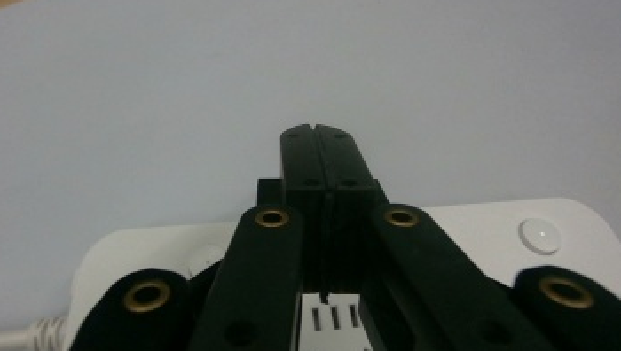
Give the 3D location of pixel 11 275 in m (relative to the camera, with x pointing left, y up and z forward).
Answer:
(0.128, -0.043, 0.155)

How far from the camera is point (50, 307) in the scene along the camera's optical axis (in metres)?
0.150

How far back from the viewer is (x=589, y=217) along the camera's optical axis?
0.528 ft

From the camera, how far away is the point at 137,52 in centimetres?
24.2

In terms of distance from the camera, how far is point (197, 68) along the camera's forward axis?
237mm

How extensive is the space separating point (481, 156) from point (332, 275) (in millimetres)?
159

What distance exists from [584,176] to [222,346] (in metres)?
0.228

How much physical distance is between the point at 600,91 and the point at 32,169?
0.336m

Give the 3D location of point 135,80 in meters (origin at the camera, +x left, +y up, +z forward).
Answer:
(0.107, 0.058, 0.227)

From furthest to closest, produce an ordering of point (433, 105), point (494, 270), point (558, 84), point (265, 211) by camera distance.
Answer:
point (558, 84)
point (433, 105)
point (494, 270)
point (265, 211)

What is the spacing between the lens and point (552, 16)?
298 millimetres

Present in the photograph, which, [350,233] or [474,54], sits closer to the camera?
[350,233]

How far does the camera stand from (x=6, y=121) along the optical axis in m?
0.202

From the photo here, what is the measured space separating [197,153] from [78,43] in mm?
129

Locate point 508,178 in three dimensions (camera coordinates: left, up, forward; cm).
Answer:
(-10.3, -0.1, 20.8)

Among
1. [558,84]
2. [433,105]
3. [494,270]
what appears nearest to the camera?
[494,270]

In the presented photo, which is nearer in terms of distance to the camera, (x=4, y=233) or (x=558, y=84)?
(x=4, y=233)

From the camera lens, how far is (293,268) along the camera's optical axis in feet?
0.206

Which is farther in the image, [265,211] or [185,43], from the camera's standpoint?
[185,43]

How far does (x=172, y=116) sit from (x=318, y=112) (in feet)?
0.273

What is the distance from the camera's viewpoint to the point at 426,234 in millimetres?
73

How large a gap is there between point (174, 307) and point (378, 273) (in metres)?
0.037

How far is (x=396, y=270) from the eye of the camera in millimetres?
66
